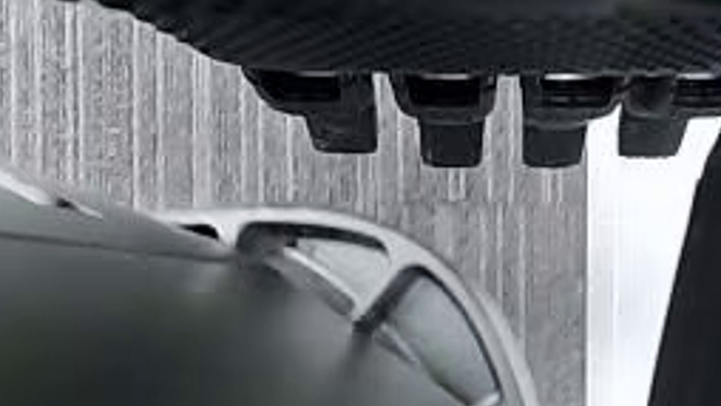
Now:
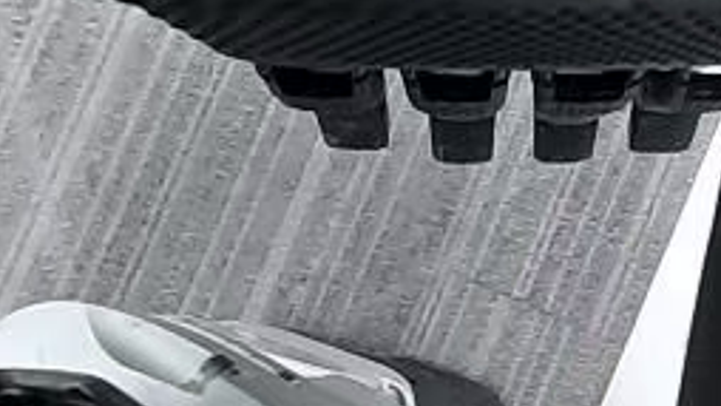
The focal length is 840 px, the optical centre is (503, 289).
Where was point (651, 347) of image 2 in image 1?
[606, 187]
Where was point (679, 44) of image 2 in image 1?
on the gripper
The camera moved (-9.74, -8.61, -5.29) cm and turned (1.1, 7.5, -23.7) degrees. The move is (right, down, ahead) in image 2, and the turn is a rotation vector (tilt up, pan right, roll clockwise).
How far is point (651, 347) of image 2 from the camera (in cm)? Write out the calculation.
In image 1: (606, 187)
Lens distortion: small
Corrected for the turn = (606, 187) rotated by (-1.1, -7.5, 23.7) degrees = (527, 231)
Disparity in x = 527 - 651 = -124 px
Pixels from centre = 527 - 503 = 24 px
Depth = (focal length · move right - pixels from centre · move ahead) / disparity = (840 · (-9.74) - 24 · (-5.29)) / (-124) = (-8181.6 - (-126.96)) / (-124) = -8054.64 / (-124) = 65.0 cm
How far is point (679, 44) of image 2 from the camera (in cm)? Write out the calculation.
In image 1: it moves with the camera, so can't triangulate
Estimated depth ≈ 7.4 cm
